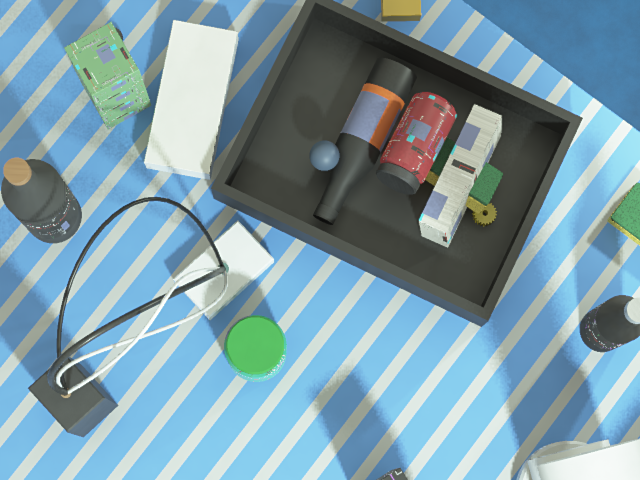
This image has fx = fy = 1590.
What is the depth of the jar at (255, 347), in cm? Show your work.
Physical size ≈ 8.5 cm
Edges: (255, 315), (255, 381)
Size in the image = 381 - 315 = 66 px
Distance from the camera = focal length · physical size / size in the image = 1590 · 8.5 / 66 = 204.8 cm
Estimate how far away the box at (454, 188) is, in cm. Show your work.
Physical size ≈ 18.6 cm
Edges: (431, 239), (491, 111)
Size in the image = √((491 - 431)² + (239 - 111)²) = 141 px
Distance from the camera = focal length · physical size / size in the image = 1590 · 18.6 / 141 = 209.7 cm
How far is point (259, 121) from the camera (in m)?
2.131
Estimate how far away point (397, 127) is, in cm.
208.2
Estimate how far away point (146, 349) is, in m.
2.114
